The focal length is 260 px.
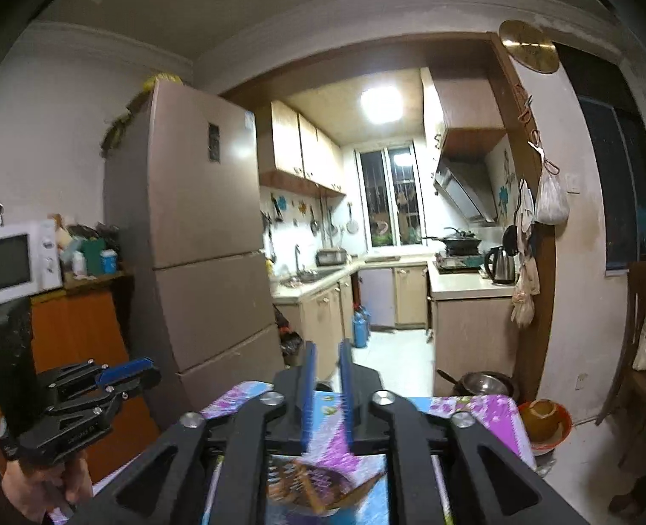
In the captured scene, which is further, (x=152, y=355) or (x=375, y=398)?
(x=152, y=355)

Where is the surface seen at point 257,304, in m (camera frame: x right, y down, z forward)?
(-0.287, 0.181, 1.111)

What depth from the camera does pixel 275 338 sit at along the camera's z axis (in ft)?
3.931

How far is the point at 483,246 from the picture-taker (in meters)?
1.963

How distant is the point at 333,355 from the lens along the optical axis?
2051 mm

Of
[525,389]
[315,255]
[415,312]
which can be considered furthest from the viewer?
[315,255]

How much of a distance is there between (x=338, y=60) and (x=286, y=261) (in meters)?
1.855

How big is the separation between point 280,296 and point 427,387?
1.237 meters

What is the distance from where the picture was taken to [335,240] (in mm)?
3439

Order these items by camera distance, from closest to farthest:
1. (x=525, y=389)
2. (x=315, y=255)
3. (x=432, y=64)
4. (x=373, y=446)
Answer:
1. (x=373, y=446)
2. (x=525, y=389)
3. (x=432, y=64)
4. (x=315, y=255)

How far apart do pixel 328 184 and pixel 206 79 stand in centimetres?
165.5

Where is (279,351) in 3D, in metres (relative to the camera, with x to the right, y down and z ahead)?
(-0.214, 0.429, 1.215)

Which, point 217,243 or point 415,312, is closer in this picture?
point 217,243

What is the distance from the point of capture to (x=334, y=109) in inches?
86.51

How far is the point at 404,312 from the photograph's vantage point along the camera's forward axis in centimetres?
280.9

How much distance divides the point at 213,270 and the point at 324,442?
69.4 cm

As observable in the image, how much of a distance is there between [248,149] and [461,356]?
1.548 meters

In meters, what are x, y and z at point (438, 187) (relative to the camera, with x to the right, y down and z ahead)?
(1.342, -0.894, 2.775)

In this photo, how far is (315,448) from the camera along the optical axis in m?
0.430

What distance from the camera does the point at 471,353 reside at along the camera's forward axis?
49.31 inches

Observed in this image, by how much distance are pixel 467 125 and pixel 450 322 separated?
1.086 metres

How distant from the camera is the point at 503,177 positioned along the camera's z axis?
134.3cm

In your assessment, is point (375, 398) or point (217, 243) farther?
point (217, 243)
